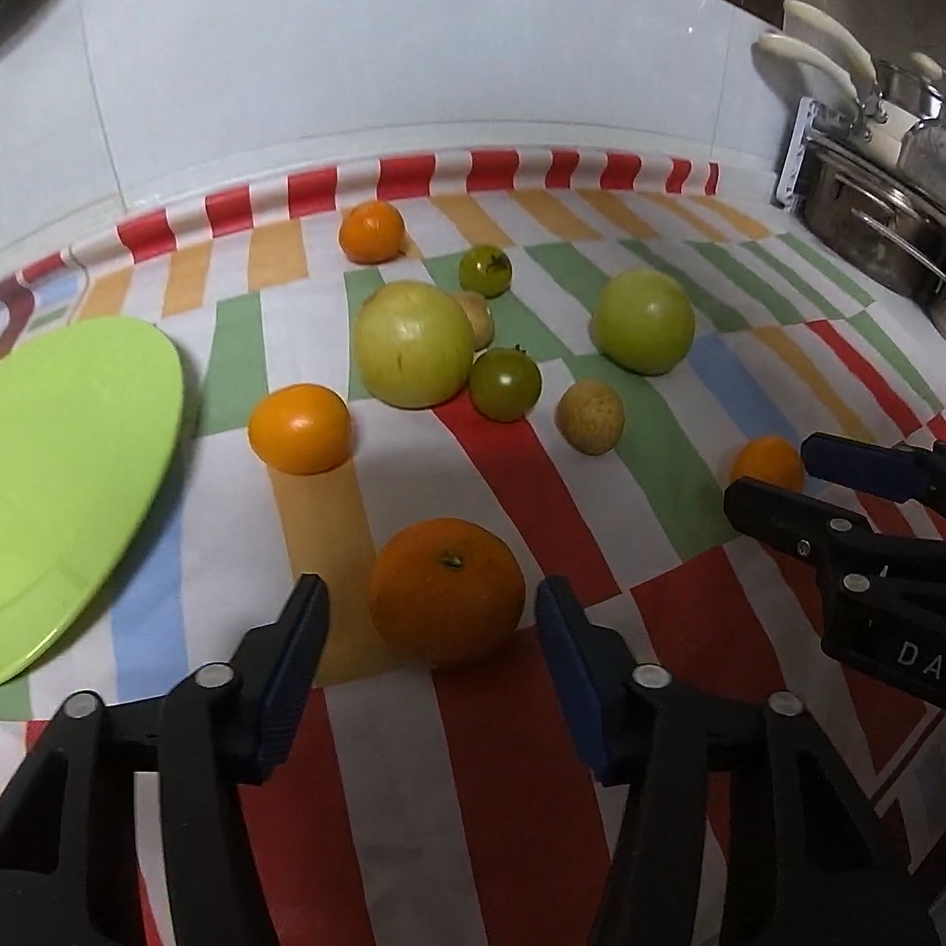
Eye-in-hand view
Input: Getting the large orange at (447, 590) to the empty green plate at (24, 495) means moving it which way on screen, right or left?
Output: Left.
Input: is the large orange at (447, 590) too wide for a gripper opening of 7 cm?
Output: No.
Input: Seen from the camera, does the large orange at (447, 590) have to move closer or farther to get over to the empty green plate at (24, 495)?
Output: Farther.
